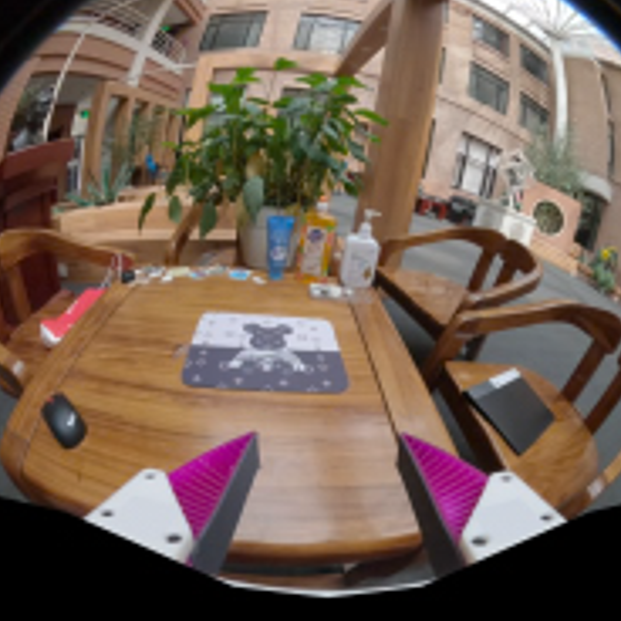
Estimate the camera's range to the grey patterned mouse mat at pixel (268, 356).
I'd say 0.470 m.
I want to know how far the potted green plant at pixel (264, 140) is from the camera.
Maybe 0.969 m.
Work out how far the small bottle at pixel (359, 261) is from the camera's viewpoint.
The depth is 0.724 m.
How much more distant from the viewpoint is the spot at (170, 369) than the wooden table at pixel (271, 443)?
Around 0.084 m deeper.
